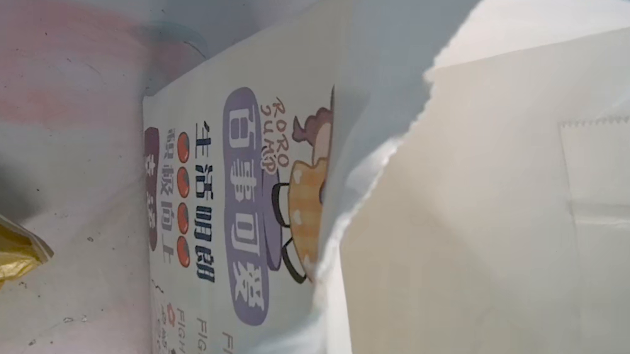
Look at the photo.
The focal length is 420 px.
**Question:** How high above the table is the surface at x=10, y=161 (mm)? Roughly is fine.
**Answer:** It's 0mm up.

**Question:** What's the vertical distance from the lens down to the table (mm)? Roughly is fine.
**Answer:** It's 310mm up.

